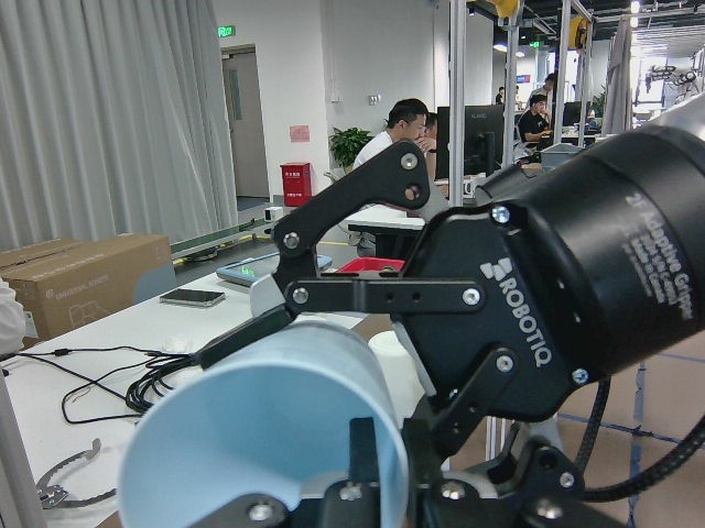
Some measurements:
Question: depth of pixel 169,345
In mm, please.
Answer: Around 1089 millimetres.

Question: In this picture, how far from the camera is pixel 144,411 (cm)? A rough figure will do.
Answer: Around 84 centimetres.

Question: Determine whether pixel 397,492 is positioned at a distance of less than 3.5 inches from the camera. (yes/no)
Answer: No.

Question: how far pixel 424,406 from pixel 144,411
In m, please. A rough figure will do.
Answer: Around 0.77 metres.

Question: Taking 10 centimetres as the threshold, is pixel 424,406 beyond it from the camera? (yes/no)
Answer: Yes.

